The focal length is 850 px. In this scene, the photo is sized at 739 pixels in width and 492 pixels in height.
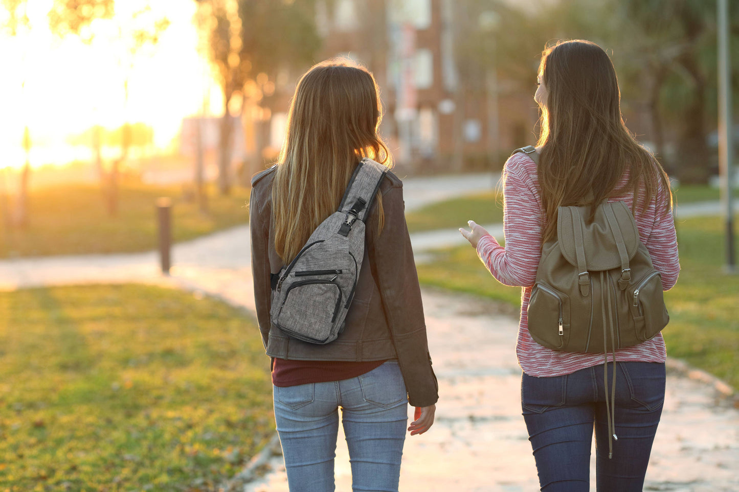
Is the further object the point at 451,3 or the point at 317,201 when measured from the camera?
the point at 451,3

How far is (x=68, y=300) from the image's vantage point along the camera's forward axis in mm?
11820

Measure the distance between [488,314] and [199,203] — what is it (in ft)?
58.8

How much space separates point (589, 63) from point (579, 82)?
63mm

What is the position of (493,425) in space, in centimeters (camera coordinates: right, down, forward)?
(80, 115, 544)

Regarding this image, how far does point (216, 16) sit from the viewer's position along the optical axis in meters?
28.9

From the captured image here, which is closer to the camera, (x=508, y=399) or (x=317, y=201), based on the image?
(x=317, y=201)

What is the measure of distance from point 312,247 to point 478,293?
937 cm

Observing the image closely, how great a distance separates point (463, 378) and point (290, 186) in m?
4.69

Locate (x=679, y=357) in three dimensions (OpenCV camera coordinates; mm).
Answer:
(2650, 953, 7242)

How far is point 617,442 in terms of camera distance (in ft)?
8.12

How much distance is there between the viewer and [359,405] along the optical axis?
2.40m

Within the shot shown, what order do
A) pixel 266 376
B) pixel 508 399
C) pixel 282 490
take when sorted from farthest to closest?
pixel 266 376 → pixel 508 399 → pixel 282 490

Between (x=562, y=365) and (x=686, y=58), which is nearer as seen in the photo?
(x=562, y=365)

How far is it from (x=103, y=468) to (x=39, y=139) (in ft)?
235

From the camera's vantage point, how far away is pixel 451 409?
5.85 m

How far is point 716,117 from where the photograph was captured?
3272cm

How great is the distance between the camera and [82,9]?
819 inches

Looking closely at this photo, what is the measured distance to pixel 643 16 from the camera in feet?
88.3

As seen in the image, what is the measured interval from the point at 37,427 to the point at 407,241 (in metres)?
4.27

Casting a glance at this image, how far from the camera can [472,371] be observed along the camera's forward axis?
7012 millimetres

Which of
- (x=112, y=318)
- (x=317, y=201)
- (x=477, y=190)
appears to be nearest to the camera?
(x=317, y=201)

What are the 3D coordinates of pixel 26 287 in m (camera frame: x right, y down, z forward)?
(-5.50, 0.66, 13.59)
